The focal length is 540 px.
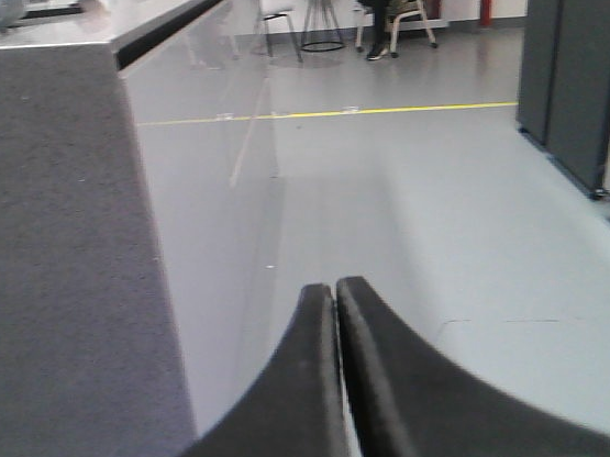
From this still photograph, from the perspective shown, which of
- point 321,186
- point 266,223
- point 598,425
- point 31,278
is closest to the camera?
point 31,278

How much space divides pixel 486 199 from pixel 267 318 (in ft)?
3.422

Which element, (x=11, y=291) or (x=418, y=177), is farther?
(x=418, y=177)

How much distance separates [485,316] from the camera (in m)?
1.500

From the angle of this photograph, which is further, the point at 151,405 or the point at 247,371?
the point at 247,371

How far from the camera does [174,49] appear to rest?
806 millimetres

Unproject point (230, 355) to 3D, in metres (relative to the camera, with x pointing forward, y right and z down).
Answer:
(1.165, -0.158, 0.268)

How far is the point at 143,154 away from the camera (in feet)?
2.104

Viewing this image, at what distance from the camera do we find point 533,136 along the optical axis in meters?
2.579

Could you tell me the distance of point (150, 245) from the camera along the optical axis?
67.1 centimetres

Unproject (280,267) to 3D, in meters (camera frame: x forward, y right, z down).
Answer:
(1.772, -0.079, 0.126)

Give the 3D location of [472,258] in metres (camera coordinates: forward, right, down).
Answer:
(1.755, 0.532, 0.095)

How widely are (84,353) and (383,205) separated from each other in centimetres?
152.4

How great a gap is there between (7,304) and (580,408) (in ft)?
3.732

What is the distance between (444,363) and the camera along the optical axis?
0.081 meters

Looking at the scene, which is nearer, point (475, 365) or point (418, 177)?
point (475, 365)

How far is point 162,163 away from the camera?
2.365 feet

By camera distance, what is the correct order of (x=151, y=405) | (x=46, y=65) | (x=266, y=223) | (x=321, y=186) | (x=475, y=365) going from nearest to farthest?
(x=46, y=65)
(x=151, y=405)
(x=475, y=365)
(x=266, y=223)
(x=321, y=186)

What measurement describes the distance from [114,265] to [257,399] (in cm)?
64.9

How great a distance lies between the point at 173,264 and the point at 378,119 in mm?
2512

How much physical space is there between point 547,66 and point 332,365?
261.0 centimetres

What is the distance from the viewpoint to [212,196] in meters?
1.039

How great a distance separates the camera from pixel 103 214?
2.128 ft
